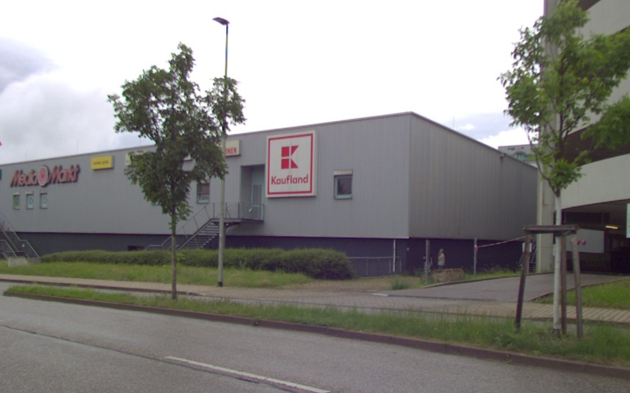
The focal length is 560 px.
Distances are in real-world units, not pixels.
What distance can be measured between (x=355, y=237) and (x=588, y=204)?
48.5 feet

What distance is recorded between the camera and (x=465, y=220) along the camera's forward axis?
38.4 metres

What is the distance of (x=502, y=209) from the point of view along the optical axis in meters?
45.0

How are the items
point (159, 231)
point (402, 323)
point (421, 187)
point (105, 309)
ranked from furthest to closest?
1. point (159, 231)
2. point (421, 187)
3. point (105, 309)
4. point (402, 323)

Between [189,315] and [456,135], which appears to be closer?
[189,315]

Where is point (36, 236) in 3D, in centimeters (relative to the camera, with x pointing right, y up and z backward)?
(-2762, -392, -5517)

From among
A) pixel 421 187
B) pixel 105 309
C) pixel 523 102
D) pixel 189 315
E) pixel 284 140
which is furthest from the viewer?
pixel 284 140

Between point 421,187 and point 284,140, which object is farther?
point 284,140

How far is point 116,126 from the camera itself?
47.1ft

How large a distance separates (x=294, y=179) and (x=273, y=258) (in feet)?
32.8

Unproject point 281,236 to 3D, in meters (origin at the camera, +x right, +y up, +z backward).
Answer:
(-2.16, -2.58, -36.56)

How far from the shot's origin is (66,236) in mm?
51965

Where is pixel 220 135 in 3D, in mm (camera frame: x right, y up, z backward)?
(-2652, 1660, -15801)

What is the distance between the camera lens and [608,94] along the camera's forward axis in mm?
8612

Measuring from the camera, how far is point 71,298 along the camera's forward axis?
1660cm

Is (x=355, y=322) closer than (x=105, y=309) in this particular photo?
Yes

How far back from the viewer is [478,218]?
40259mm

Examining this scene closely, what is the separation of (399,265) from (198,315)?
67.5 feet

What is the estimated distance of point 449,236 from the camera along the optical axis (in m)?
36.0

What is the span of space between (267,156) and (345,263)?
13.2m

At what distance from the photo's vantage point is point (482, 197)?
134 feet

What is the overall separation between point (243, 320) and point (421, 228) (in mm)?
22578

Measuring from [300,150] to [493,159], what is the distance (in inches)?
653
